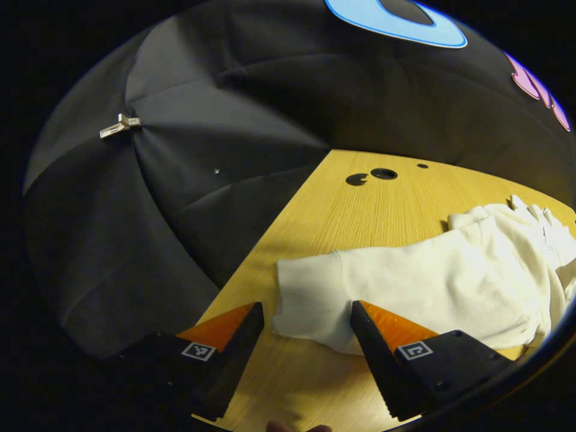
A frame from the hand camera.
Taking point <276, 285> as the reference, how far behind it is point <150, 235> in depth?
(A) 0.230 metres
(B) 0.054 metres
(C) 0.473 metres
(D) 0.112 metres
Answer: A
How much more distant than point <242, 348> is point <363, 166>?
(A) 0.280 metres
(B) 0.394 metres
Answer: A
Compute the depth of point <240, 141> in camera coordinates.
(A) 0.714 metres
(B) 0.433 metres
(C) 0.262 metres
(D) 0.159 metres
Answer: B
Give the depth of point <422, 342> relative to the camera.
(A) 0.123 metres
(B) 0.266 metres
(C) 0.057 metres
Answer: C
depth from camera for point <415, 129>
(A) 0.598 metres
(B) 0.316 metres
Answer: B
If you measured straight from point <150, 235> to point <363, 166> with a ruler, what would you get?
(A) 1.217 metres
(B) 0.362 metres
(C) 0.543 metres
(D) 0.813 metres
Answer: C
